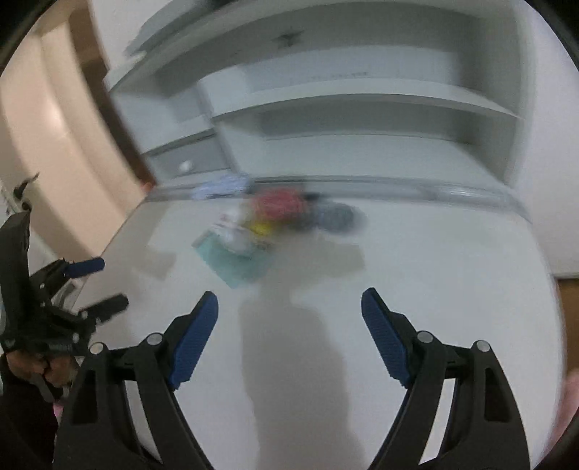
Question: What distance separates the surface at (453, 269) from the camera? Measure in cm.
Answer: 17.9 centimetres

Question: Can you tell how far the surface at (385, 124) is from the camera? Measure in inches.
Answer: 14.5 inches

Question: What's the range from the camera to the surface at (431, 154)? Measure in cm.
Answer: 31.3 centimetres

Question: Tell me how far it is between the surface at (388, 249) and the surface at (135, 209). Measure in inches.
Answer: 21.6 inches

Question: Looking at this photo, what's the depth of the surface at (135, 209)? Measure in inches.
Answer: 17.7 inches

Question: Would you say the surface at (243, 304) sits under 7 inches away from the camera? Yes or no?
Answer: no

